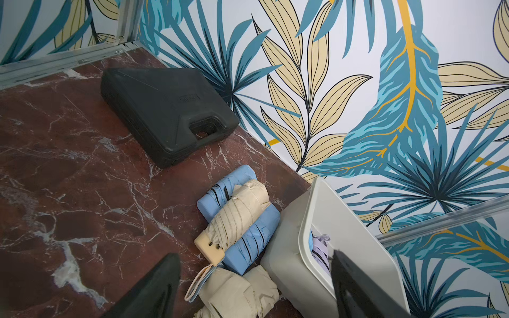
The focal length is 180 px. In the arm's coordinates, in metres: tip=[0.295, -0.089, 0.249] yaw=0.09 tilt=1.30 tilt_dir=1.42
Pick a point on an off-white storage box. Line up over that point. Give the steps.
Off-white storage box: at (286, 248)
Going straight down, the gripper lands at: (134, 303)
Gap right in the image ≈ 0.187 m
Gap up in the image ≈ 0.074 m
Image right, in the arm's axes = (cos(yaw), sin(yaw)) = (cos(0.09), sin(0.09)) = (0.996, 0.090)
Image up, in the arm's axes = (-sin(yaw), cos(yaw)) = (-0.090, 0.996)
Move = gap right × image right + gap up × image up = 0.187 × (0.996, 0.090) + 0.074 × (-0.090, 0.996) = (0.180, 0.091) m
Target = tip + move = (0.295, -0.089) + (0.180, 0.091) = (0.475, 0.002) m
Distance to move = √(0.180² + 0.091²) = 0.202 m
Lined up already (within 0.02 m)? 0.202 ≥ 0.02, so no
